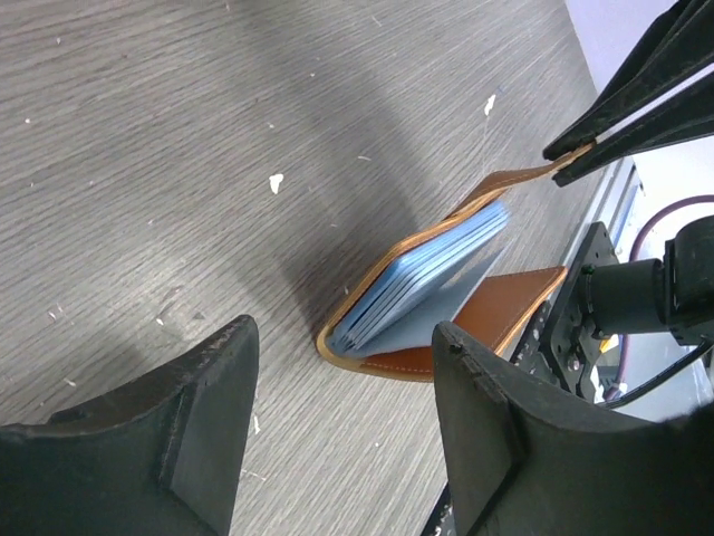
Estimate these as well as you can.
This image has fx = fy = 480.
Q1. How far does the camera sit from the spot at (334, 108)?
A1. About 10.1 in

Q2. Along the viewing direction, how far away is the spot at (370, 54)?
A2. About 11.2 in

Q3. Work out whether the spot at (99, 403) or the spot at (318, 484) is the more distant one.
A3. The spot at (318, 484)

